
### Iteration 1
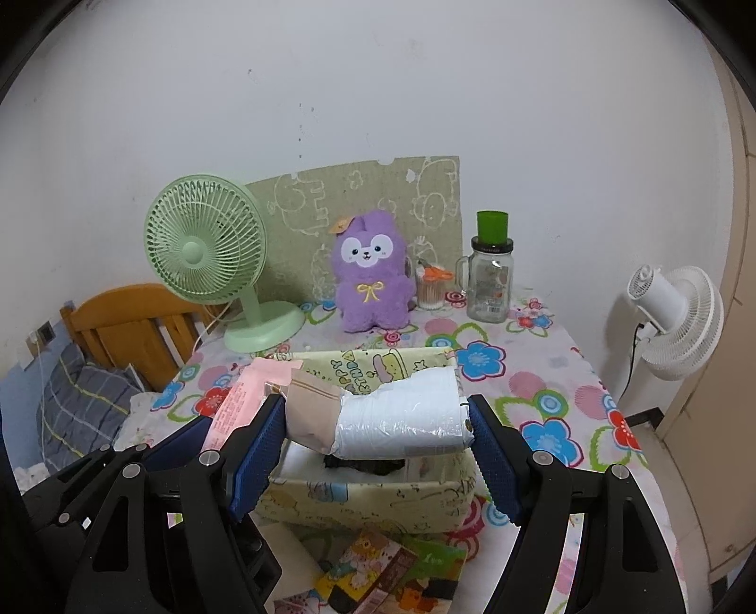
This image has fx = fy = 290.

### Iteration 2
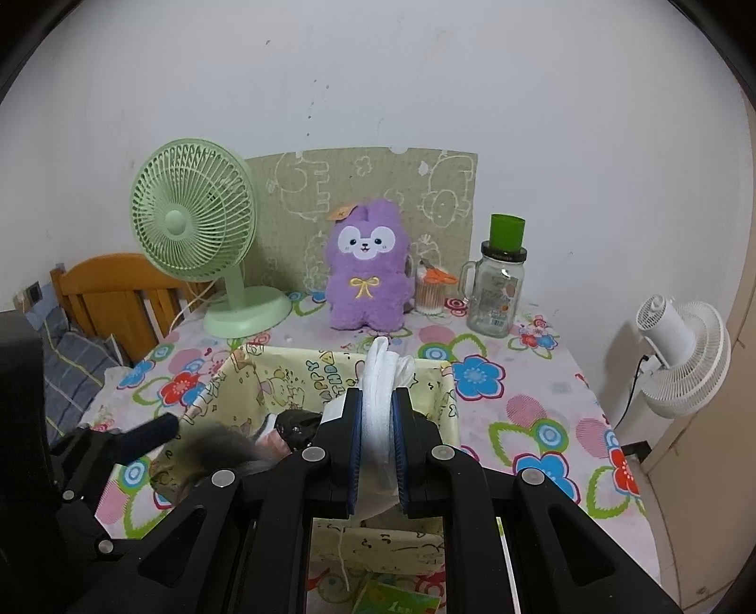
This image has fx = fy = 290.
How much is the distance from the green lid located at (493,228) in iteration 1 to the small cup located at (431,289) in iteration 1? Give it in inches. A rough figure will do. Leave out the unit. 6
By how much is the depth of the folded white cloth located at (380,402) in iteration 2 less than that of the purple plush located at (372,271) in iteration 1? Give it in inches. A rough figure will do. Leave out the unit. 14
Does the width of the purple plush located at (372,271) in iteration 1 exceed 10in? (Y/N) N
